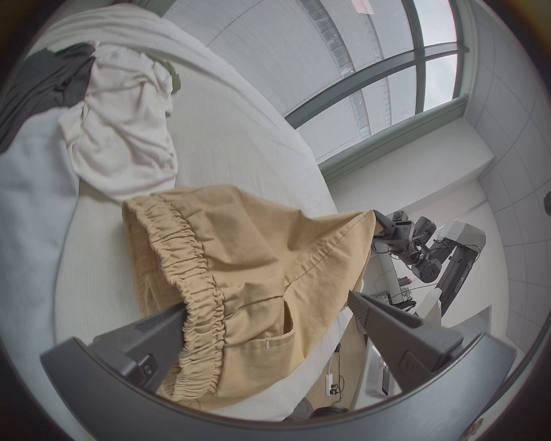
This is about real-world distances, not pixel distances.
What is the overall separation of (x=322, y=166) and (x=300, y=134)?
1.678 feet

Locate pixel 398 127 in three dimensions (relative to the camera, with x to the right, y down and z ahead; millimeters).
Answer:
(1465, -1114, 1252)

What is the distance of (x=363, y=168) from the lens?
1840 millimetres

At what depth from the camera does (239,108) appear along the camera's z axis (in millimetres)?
407

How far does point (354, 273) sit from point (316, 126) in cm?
163.7

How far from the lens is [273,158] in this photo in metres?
0.457

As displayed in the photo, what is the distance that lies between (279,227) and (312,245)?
6.5 cm

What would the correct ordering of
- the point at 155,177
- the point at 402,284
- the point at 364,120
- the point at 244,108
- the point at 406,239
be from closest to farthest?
the point at 155,177 → the point at 406,239 → the point at 244,108 → the point at 364,120 → the point at 402,284

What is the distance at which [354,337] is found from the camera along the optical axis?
5.324ft

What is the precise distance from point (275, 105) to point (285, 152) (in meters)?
0.918

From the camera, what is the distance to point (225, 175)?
246 mm

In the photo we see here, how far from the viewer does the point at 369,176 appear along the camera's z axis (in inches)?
70.45

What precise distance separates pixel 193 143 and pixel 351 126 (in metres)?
1.896

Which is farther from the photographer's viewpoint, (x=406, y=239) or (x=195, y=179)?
(x=406, y=239)

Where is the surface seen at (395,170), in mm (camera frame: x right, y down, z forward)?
(1609, -679, 1590)

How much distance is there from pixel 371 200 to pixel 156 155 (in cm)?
217.3

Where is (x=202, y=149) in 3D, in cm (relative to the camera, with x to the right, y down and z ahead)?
(-12.3, -12.0, 22.0)

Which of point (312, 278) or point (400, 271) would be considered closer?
point (312, 278)

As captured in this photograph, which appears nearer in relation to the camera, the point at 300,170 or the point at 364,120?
the point at 300,170

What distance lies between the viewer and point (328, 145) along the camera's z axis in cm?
168.9

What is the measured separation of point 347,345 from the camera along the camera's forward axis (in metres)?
1.370

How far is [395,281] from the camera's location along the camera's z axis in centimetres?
180.2

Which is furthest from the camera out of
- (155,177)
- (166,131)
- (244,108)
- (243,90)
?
(243,90)
